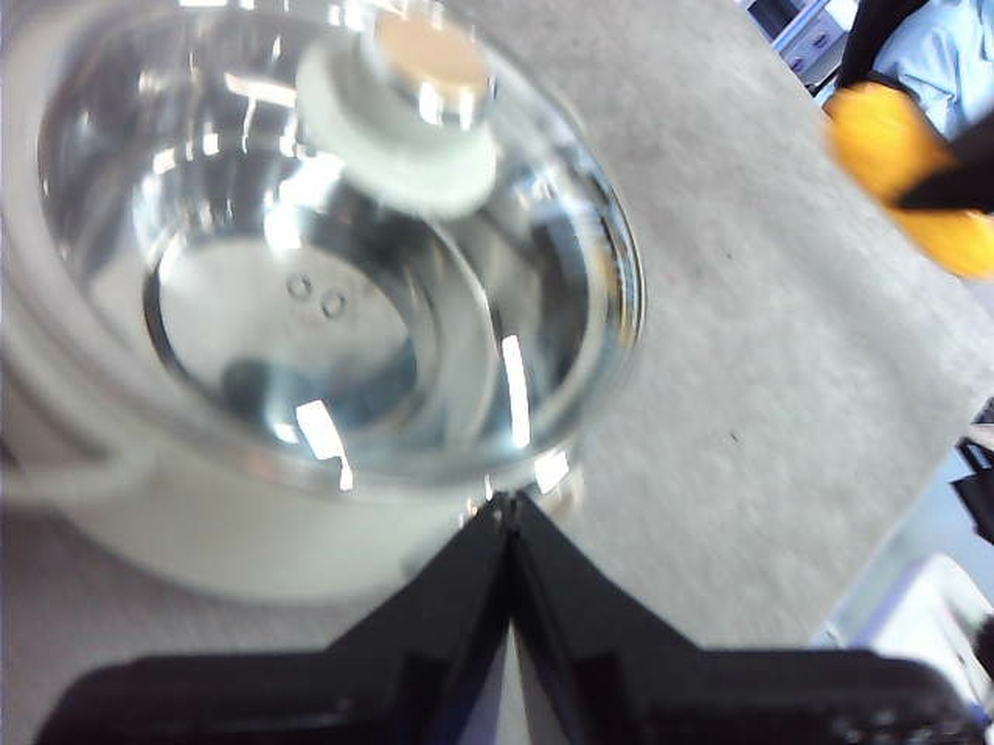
Prompt: how far from the lid at (334, 233) are the gripper tips right now
Response: 10.8 inches

